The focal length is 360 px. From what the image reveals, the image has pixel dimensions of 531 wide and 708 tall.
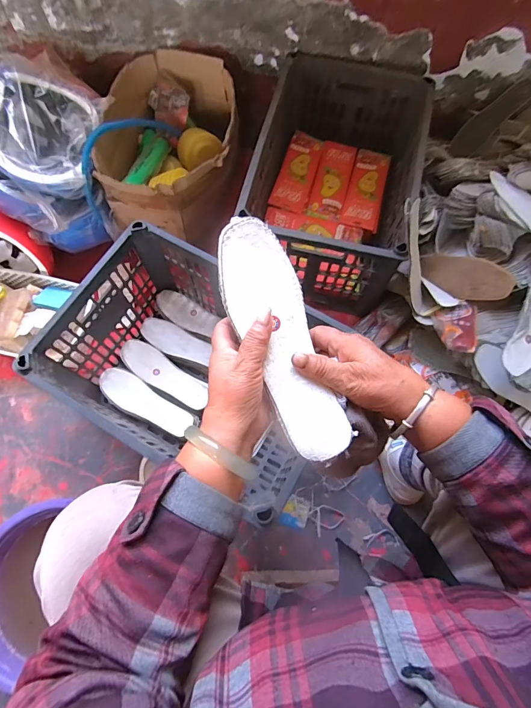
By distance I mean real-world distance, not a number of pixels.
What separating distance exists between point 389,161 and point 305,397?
3.050ft

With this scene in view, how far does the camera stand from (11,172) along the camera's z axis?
27.30 inches

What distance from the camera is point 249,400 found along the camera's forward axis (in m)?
0.317

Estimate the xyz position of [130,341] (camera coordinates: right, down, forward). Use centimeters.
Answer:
(-31.3, -3.0, 84.2)

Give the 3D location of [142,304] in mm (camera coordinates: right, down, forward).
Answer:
(-284, -113, 836)

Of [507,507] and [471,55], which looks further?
[471,55]

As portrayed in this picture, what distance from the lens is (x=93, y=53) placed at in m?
0.872

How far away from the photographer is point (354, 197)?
37.85 inches

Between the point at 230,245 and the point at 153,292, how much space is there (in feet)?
1.836

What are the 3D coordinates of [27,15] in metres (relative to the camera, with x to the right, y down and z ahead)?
(-0.527, -0.749, 0.802)

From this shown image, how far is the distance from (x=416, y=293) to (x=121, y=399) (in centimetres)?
67.1

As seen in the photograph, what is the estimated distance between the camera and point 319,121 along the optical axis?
0.978m

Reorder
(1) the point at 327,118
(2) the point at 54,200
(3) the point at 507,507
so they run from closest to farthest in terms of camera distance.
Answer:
1. (3) the point at 507,507
2. (2) the point at 54,200
3. (1) the point at 327,118

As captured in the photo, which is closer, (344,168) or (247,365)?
(247,365)

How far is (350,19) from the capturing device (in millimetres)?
779

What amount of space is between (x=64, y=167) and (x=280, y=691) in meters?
0.848

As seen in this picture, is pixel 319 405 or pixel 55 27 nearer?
pixel 319 405

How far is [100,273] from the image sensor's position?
2.216ft

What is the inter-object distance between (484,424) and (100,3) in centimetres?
109.0

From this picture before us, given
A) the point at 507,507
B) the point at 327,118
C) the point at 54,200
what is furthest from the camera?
the point at 327,118

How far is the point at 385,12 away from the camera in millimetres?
776

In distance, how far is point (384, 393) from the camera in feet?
1.024

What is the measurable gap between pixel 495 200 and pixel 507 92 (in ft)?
1.473
